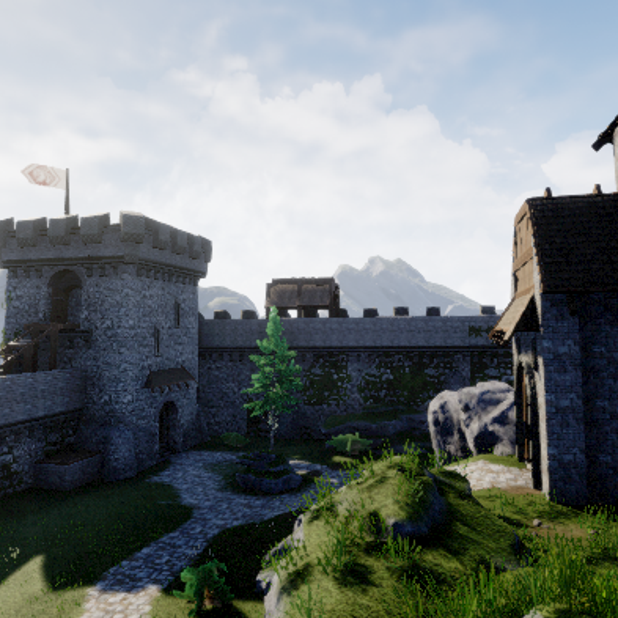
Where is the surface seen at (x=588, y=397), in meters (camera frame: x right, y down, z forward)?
(7.93, 2.49, 13.83)

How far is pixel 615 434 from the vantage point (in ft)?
44.7

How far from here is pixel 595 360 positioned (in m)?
13.8

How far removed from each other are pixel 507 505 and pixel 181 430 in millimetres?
31822

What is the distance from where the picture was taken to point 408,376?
4327 centimetres

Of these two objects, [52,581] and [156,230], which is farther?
[156,230]

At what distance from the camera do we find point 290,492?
90.0 feet

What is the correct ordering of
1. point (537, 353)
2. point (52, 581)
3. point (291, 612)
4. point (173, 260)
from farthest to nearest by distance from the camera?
point (173, 260) > point (52, 581) > point (537, 353) > point (291, 612)

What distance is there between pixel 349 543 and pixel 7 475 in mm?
26566

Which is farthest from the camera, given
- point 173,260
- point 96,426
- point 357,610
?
point 173,260

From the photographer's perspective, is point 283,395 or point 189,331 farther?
point 189,331

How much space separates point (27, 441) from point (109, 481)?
5287mm

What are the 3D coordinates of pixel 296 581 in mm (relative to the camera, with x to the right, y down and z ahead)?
(-200, 5082, 9700)

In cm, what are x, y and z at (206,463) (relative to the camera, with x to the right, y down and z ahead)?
(-695, 1064, 3594)

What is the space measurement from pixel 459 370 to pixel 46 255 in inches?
1288

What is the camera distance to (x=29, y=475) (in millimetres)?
31215

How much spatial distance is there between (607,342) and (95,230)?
31141 mm

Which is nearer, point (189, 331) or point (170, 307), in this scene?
point (170, 307)

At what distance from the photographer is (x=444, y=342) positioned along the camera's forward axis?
42.1m

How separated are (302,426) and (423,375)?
11749mm

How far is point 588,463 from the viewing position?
543 inches

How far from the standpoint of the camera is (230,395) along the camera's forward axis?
47493 mm

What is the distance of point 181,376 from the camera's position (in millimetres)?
40147
